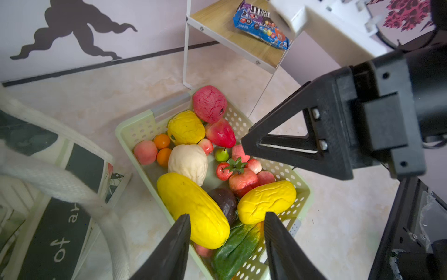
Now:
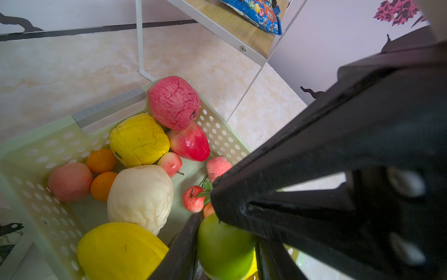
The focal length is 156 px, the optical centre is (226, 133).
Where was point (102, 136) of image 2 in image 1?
[163, 125]
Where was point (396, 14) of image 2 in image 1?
[404, 21]
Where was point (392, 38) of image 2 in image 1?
[402, 43]
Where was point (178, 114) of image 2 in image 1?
[211, 110]
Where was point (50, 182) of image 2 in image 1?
[136, 151]
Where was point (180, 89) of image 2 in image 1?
[212, 93]
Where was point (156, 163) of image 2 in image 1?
[197, 144]
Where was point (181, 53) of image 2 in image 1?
[212, 67]
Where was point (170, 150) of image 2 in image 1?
[205, 137]
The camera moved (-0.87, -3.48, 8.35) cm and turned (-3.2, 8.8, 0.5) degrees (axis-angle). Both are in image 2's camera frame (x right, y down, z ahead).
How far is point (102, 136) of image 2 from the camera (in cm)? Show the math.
In image 1: (163, 125)
Lens distortion: small
Corrected for the turn = (163, 125) rotated by (3.2, -8.8, -0.5) degrees = (133, 116)
Disparity in x = 133 - 102 = 31 px
Pixels from centre = 133 - 226 = -93 px
Depth = (focal length * move right - pixels from centre * move ahead) / disparity = (156 * (-0.87) - (-93) * 8.35) / 31 = (-135.72 - (-776.55)) / 31 = 640.83 / 31 = 20.7 cm
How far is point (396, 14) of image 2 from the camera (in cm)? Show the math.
In image 1: (404, 21)
Lens distortion: small, but non-square pixels can throw off triangulation
Depth ~ 35.9 cm
